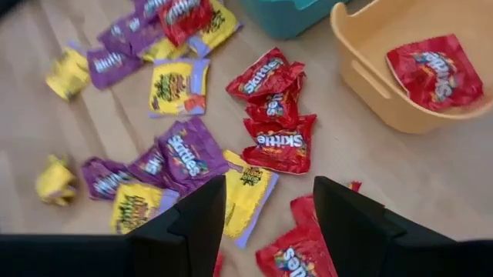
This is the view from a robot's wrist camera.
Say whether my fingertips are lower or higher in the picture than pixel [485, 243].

The fingertips are higher in the picture.

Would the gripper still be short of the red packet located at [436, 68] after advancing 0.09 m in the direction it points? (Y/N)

Y

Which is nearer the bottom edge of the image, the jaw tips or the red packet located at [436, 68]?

The jaw tips are nearer the bottom of the image than the red packet located at [436, 68].

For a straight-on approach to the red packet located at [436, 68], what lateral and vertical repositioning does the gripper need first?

0.175 m to the right and 0.037 m up, roughly.

